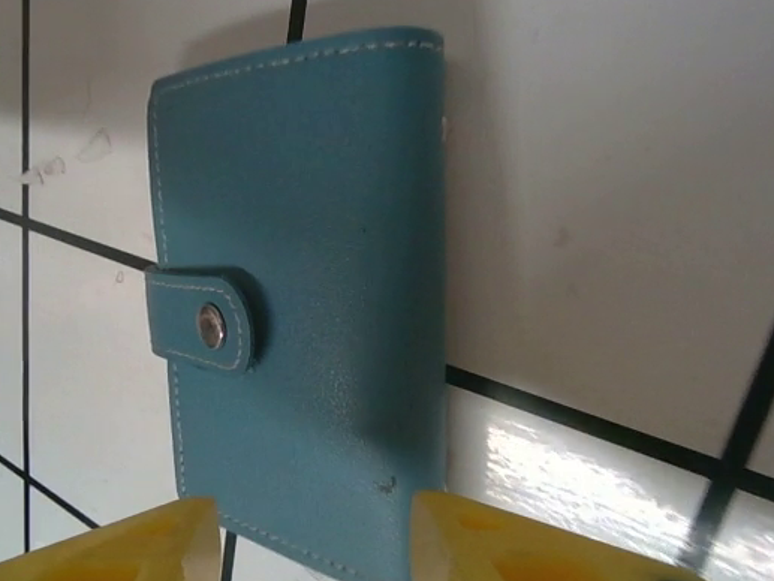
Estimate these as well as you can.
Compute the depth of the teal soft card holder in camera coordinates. 10.9 centimeters
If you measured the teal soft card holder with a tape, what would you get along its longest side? 10.7 centimeters
